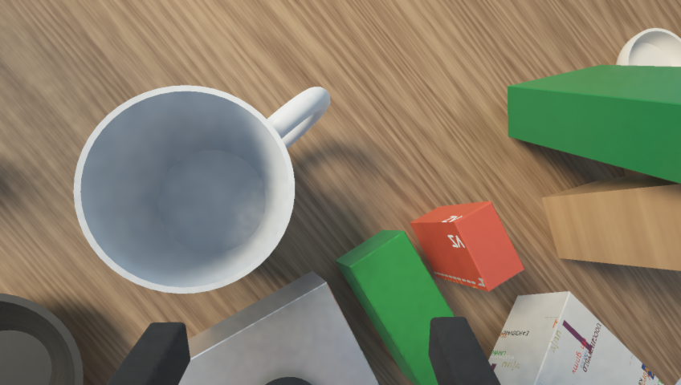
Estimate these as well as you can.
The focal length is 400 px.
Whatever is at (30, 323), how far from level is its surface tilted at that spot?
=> 46°
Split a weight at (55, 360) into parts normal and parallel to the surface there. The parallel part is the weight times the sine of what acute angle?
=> 44°
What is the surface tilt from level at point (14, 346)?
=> 0°
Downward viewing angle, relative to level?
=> 77°
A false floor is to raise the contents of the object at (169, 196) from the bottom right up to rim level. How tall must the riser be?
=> 8cm
